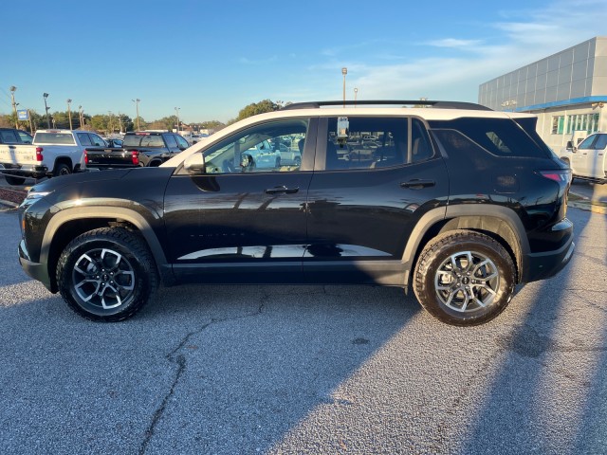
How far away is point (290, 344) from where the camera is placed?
3.65 metres

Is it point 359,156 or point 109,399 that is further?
point 359,156

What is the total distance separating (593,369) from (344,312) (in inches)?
78.6

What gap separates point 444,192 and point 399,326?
122 centimetres

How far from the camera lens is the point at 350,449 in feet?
8.01

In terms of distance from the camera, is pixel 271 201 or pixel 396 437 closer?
pixel 396 437

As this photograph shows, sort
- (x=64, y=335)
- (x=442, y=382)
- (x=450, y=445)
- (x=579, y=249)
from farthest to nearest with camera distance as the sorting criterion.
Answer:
1. (x=579, y=249)
2. (x=64, y=335)
3. (x=442, y=382)
4. (x=450, y=445)

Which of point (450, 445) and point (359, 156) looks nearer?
point (450, 445)

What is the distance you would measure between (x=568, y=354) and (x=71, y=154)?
14.7 m

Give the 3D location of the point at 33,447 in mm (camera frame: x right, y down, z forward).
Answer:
(-1450, 1185, 2451)

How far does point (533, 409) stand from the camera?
2793 mm

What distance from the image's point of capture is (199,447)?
2.46 meters

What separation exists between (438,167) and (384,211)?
62 cm

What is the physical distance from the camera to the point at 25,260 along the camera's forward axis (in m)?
4.12

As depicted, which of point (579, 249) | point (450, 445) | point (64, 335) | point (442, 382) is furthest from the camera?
point (579, 249)

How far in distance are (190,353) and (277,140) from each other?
1.98 metres

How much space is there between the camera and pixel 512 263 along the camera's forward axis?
391 cm

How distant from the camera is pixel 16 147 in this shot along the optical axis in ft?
43.0

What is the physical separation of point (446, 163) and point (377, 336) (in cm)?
158

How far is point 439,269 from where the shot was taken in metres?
3.92

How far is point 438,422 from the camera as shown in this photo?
268 cm

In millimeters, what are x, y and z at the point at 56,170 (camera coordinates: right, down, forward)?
(-7562, -1756, 13961)

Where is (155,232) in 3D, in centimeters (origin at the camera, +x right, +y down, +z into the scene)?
(-128, 4, 392)
